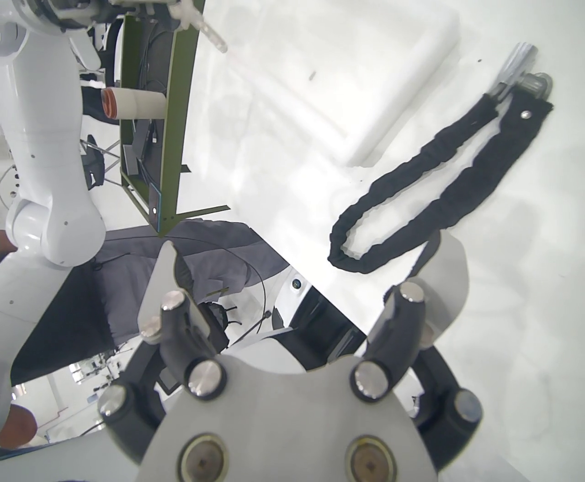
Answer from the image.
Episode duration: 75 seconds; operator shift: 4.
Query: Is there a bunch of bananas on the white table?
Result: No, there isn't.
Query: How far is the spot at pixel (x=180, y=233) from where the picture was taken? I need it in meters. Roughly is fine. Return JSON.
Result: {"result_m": 1.00}
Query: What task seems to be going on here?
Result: The robot gripper seems to be reaching over a white table to handle an item lying on it.
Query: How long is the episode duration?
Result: The episode duration is 75 seconds.
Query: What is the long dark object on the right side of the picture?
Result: It is a chain lock with a black fabric cover.
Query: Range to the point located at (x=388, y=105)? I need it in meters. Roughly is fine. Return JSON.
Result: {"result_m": 0.21}
